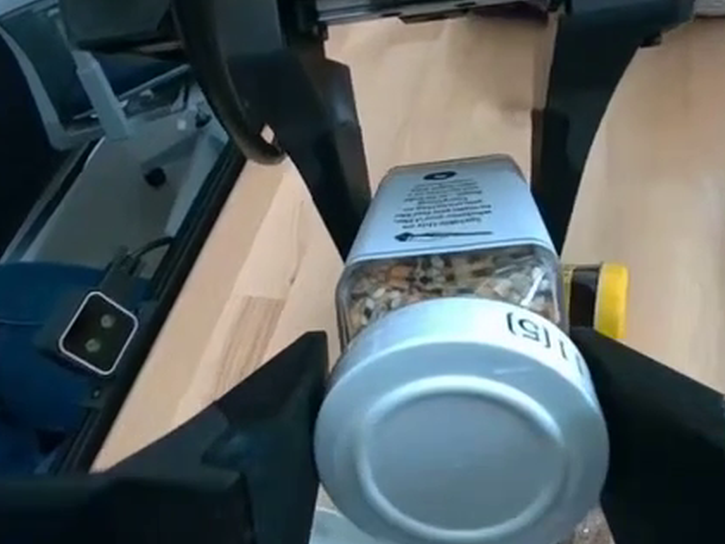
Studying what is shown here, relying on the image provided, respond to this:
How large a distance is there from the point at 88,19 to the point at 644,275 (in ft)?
0.940

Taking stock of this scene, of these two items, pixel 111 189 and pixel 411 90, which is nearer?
pixel 411 90

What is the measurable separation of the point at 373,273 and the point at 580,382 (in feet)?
0.134

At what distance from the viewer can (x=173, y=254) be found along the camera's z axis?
1.443 ft

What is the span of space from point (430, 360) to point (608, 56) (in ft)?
0.333

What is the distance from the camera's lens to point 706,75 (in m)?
0.372

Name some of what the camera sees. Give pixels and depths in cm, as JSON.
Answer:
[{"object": "silver-capped bagel seasoning jar", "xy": [442, 325], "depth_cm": 7.8}]

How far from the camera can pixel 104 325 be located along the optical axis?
0.370 metres

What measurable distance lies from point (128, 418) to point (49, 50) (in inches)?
52.18

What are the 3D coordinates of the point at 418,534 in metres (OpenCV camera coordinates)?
(0.009, 0.040, 0.085)

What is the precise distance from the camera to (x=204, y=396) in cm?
36.7

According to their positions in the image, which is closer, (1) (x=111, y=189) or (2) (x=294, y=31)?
(2) (x=294, y=31)

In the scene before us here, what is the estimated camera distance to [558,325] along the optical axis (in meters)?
0.094

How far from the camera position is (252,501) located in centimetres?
6.2

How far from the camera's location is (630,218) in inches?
12.97

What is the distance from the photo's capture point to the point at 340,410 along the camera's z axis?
0.080 m

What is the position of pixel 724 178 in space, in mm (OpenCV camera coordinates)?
(215, -56, 322)

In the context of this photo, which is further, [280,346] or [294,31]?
[280,346]
